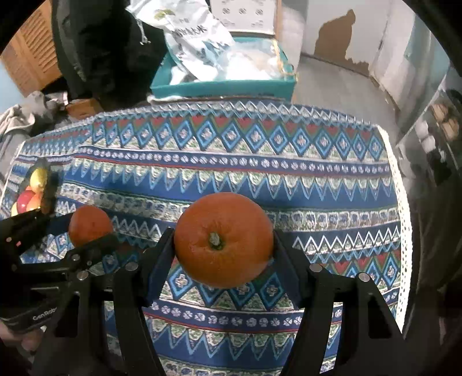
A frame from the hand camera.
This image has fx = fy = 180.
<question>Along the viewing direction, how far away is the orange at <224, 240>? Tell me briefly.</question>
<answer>The orange at <224, 240> lies at roughly 8.9 centimetres from the camera.</answer>
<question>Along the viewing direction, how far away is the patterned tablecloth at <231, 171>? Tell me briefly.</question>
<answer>The patterned tablecloth at <231, 171> lies at roughly 24.3 centimetres from the camera.</answer>
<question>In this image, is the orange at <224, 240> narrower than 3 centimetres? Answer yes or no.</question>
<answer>No</answer>
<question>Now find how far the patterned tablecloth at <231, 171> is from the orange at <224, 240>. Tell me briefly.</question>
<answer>The orange at <224, 240> and the patterned tablecloth at <231, 171> are 16.2 centimetres apart.</answer>
